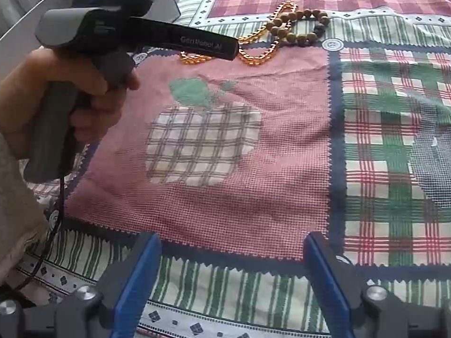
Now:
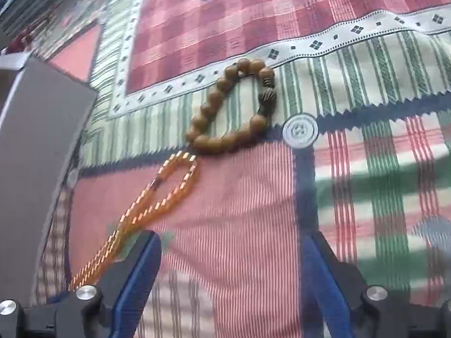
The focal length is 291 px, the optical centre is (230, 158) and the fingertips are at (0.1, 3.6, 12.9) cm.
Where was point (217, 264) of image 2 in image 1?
[269, 96]
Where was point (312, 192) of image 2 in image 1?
[339, 66]
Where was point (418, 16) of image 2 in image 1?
[407, 15]
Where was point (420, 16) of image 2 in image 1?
[408, 15]
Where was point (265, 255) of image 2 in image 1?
[306, 91]
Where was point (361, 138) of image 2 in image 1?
[368, 52]
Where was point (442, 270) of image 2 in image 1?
[419, 110]
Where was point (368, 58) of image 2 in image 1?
[375, 24]
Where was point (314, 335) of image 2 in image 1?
[339, 139]
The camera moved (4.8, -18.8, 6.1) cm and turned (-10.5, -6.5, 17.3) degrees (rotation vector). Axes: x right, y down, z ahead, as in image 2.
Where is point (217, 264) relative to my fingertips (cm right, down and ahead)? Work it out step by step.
In image 1: (269, 96)
Lens distortion: small
Without the rotation = (269, 96) rotated by (10.5, 6.5, -17.3) degrees = (276, 21)
Shift in y = 21 − 264 = -243 px
Pixels from centre = 21 − 158 = -137 px
Depth = (focal length × move down − pixels from centre × move ahead) / shift = (291 × (-18.8) − (-137) × 6.1) / (-243) = (-5470.8 − (-835.7)) / (-243) = -4635.1 / (-243) = 19.1 cm
Right of the camera ≈ -0.9 cm
Down from the camera ≈ 7.3 cm
Offset = (right, down, depth) − fingertips = (-0.9, 7.3, 19.1) − (0.1, 3.6, 12.9) = (-1.0, 3.7, 6.2) cm
Is that point where the fingertips would close? no
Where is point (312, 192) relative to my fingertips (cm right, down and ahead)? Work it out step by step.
In image 1: (339, 66)
Lens distortion: too large to triangulate
Depth ≈ 16.8 cm
Right of the camera ≈ 4.9 cm
Down from the camera ≈ 2.0 cm
Offset = (right, down, depth) − fingertips = (4.9, 2.0, 16.8) − (0.1, 3.6, 12.9) = (4.8, -1.6, 3.9) cm
Is that point where the fingertips would close? no
